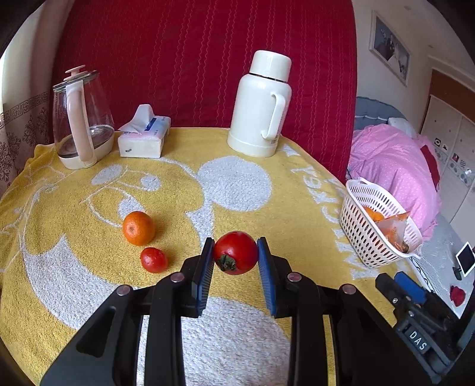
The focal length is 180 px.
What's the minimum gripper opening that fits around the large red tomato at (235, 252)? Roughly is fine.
I'd say 29 millimetres.
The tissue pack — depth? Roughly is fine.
I'd say 308 millimetres.
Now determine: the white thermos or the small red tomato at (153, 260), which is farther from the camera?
That would be the white thermos.
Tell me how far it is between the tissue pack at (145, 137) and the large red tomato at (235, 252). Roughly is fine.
~304 millimetres
